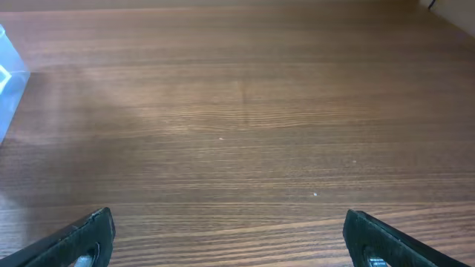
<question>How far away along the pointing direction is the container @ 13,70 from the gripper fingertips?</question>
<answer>10.6 inches</answer>
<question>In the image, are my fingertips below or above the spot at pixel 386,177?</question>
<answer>below</answer>
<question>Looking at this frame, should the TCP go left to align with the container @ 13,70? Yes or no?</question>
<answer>yes</answer>
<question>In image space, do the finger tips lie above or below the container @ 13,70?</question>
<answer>below</answer>
